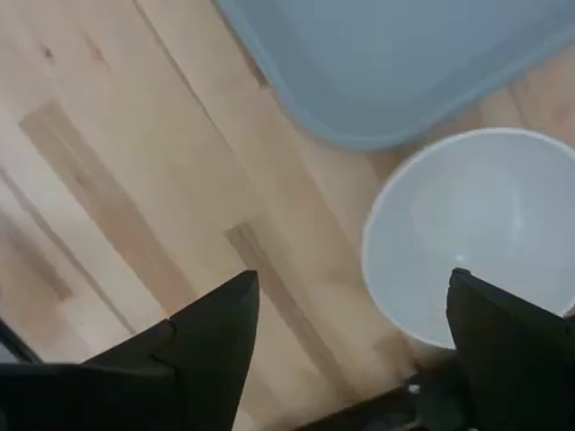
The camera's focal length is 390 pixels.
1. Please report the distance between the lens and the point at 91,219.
Looks like 0.325 meters.
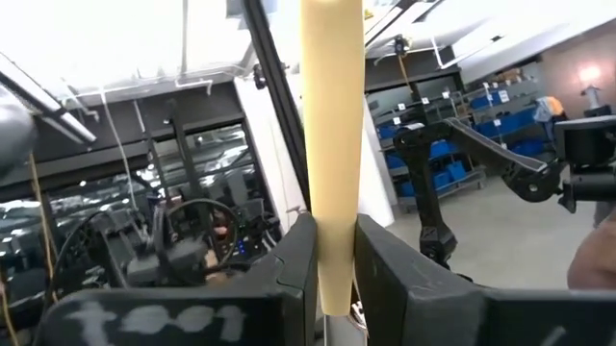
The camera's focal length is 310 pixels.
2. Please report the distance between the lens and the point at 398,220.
Looks like 4.897 meters.
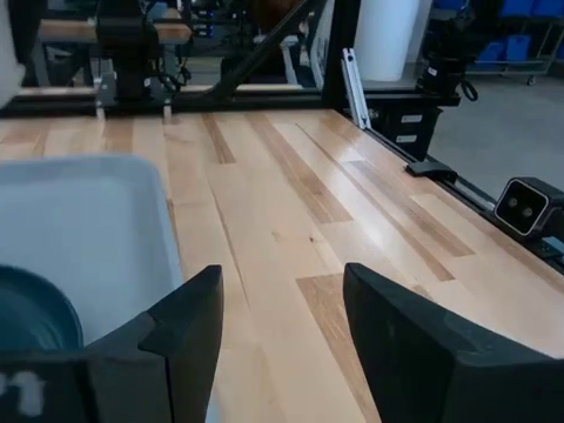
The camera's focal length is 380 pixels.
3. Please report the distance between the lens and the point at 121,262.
Looks like 0.304 meters.
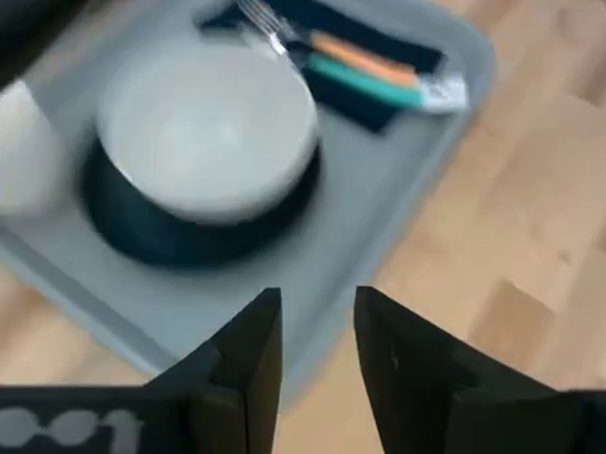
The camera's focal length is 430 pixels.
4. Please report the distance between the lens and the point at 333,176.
Looks like 0.389 meters.
